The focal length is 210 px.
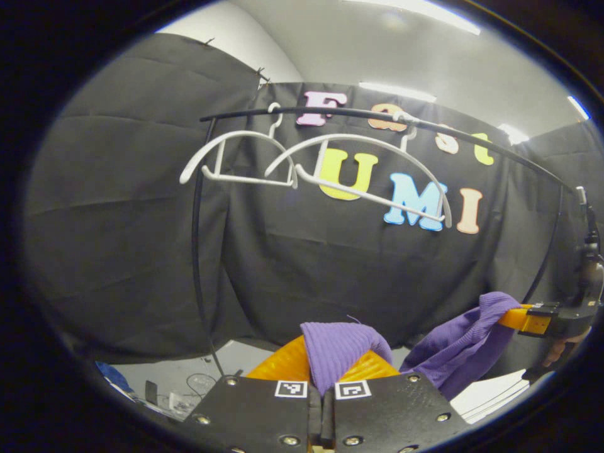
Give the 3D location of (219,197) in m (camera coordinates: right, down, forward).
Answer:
(-0.491, -0.198, 1.118)

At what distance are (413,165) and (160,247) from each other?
147.4 centimetres

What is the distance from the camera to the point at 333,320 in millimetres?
1109

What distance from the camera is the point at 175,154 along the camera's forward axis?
81.2cm

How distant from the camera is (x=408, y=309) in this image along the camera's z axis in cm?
102.5

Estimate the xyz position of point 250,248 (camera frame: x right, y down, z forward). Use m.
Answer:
(-0.314, 0.149, 1.194)

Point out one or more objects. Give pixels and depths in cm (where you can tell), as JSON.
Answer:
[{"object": "purple knitted garment", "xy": [455, 346]}, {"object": "black rail", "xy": [366, 113], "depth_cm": 31.5}]

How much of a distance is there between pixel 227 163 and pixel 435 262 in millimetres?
1403

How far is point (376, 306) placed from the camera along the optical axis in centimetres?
105.6

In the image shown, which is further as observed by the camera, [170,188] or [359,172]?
[359,172]

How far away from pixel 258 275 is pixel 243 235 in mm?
294

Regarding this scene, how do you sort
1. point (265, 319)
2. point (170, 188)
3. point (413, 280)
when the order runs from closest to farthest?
point (170, 188) < point (413, 280) < point (265, 319)

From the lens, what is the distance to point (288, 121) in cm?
121.0

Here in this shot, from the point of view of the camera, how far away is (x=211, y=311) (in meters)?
1.082

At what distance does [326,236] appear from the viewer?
1085 millimetres

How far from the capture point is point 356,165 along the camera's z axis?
1.129 meters

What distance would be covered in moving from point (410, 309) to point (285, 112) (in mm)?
1303

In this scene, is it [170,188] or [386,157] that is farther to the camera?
[386,157]
